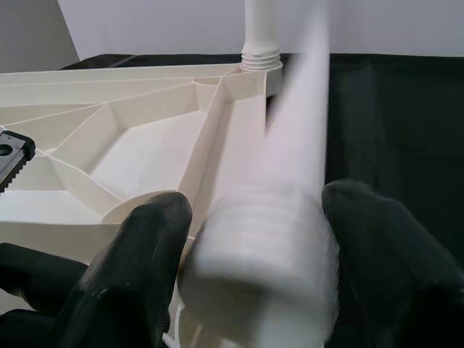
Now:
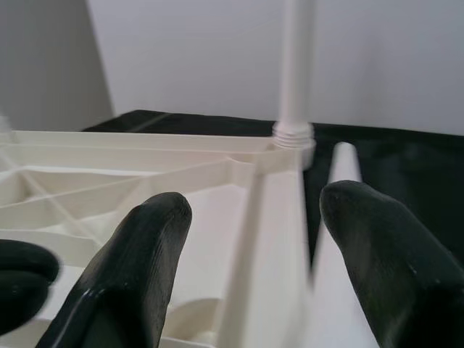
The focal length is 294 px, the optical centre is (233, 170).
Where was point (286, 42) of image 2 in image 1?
out of view
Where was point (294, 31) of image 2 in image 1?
out of view
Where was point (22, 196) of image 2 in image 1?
out of view
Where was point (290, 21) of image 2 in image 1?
out of view
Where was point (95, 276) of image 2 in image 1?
on the gripper
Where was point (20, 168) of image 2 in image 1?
out of view
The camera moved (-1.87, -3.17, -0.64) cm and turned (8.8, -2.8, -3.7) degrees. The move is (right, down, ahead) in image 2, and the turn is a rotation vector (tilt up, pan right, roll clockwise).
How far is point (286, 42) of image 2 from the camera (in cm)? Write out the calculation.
Match in image 1: out of view, so can't triangulate
Estimated depth ≈ 33.7 cm
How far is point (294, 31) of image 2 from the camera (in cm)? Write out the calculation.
Match in image 1: out of view, so can't triangulate
Estimated depth ≈ 32.8 cm
